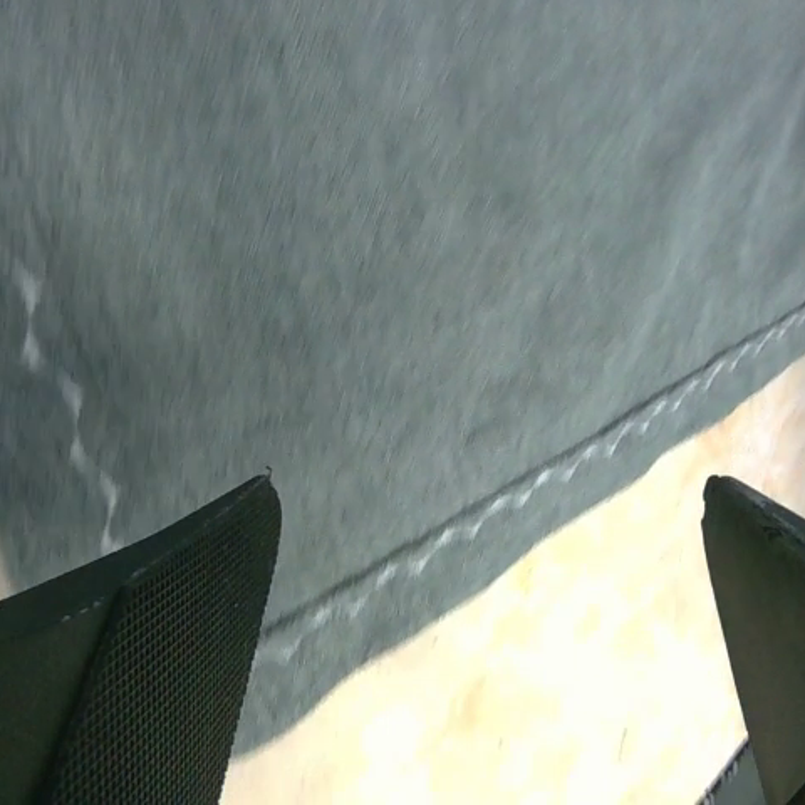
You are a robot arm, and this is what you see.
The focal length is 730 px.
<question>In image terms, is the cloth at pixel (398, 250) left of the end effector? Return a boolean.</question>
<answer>True</answer>
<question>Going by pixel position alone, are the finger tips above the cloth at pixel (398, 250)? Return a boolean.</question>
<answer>False</answer>
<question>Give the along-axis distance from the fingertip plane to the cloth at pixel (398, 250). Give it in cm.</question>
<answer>7.5</answer>
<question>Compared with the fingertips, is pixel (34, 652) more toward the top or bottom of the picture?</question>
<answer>Bottom</answer>
